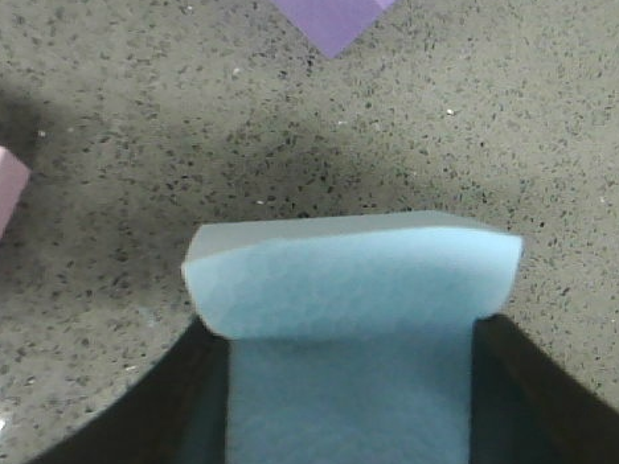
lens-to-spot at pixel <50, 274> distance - 9.1 inches
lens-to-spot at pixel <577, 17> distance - 11.6 inches
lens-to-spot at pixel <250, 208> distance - 9.8 inches
